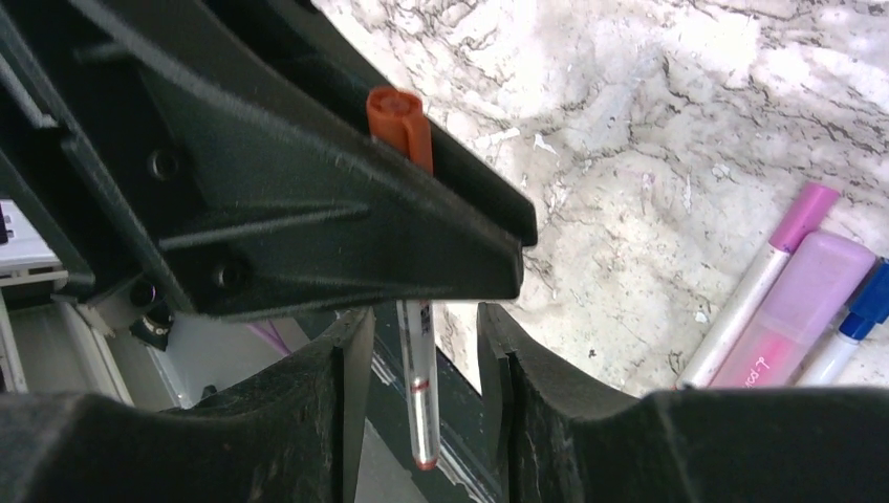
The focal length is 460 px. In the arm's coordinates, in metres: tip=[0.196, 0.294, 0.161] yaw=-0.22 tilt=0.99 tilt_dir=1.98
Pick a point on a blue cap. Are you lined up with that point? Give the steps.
Blue cap: pixel (857, 325)
Going straight down, the gripper lands at: (606, 259)
Gap right in the image ≈ 0.110 m
Gap up in the image ≈ -0.015 m
Image right, in the arm's axes = (cos(yaw), sin(yaw)) = (cos(-0.22), sin(-0.22)) = (0.976, -0.218)
Image up, in the arm's axes = (-sin(yaw), cos(yaw)) = (0.218, 0.976)
Move = gap right * image right + gap up * image up = 0.110 * (0.976, -0.218) + (-0.015) * (0.218, 0.976) = (0.104, -0.039) m
Goal = tip + move = (0.196, 0.294) + (0.104, -0.039) = (0.300, 0.255) m
Length of the move = sqrt(0.104^2 + (-0.039)^2) = 0.111 m
Lined up (within 0.02 m)? 0.111 >= 0.02, so no
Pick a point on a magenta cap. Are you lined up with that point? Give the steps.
Magenta cap: pixel (804, 217)
Going straight down, the gripper lands at: (606, 259)
Gap right in the image ≈ 0.089 m
Gap up in the image ≈ 0.028 m
Image right, in the arm's axes = (cos(yaw), sin(yaw)) = (cos(-0.22), sin(-0.22)) = (0.976, -0.218)
Image up, in the arm's axes = (-sin(yaw), cos(yaw)) = (0.218, 0.976)
Move = gap right * image right + gap up * image up = 0.089 * (0.976, -0.218) + 0.028 * (0.218, 0.976) = (0.093, 0.008) m
Goal = tip + move = (0.196, 0.294) + (0.093, 0.008) = (0.289, 0.302) m
Length of the move = sqrt(0.093^2 + 0.008^2) = 0.093 m
Lined up (within 0.02 m)? 0.093 >= 0.02, so no
